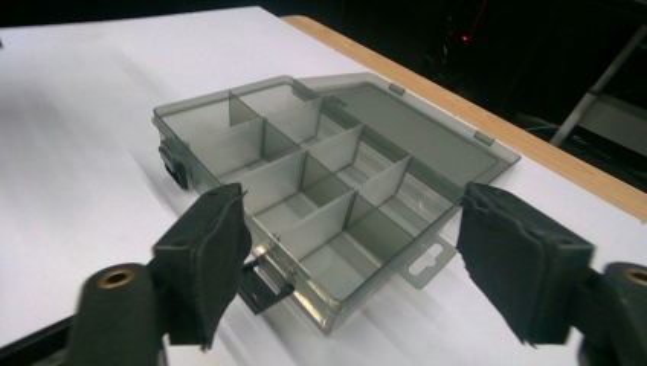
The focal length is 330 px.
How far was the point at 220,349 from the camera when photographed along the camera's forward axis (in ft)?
0.556

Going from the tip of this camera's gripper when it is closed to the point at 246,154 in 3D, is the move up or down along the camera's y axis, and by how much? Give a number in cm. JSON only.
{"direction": "up", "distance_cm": 3.2}

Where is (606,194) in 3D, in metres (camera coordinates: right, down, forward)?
(0.305, 0.011, 0.352)

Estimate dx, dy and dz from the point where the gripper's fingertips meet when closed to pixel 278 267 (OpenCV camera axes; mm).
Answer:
(-31, 35, 57)

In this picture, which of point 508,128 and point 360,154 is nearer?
point 360,154

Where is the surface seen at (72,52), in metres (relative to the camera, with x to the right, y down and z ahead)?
(-0.280, -0.148, 0.368)

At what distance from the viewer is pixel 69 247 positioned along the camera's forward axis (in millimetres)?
199

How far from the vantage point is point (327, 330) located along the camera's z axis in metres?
0.173

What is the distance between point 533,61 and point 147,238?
1.574 metres

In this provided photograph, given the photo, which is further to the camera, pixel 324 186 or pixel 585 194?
pixel 585 194

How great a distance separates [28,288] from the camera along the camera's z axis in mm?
178

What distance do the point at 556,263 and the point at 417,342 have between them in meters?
0.146

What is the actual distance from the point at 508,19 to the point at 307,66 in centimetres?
147.7

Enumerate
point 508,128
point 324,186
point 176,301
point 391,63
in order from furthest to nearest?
point 391,63 > point 508,128 > point 324,186 > point 176,301

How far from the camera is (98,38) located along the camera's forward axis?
0.399 m

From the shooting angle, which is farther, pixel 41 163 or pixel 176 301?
pixel 41 163

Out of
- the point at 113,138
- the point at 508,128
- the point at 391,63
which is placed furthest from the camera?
the point at 391,63

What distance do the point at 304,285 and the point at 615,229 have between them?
0.289m

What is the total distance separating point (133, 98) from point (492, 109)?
159.2 centimetres

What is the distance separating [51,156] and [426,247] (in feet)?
0.925

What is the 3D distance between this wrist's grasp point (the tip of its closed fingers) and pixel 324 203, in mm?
128

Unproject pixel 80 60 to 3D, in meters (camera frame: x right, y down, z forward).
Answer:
(-0.264, -0.136, 0.359)

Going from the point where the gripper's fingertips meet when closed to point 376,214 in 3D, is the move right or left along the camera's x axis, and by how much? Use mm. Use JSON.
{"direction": "right", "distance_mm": 24}

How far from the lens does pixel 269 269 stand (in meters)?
0.174

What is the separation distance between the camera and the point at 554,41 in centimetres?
152.9

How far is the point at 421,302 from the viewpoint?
0.206m

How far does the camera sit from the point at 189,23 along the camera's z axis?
475 millimetres
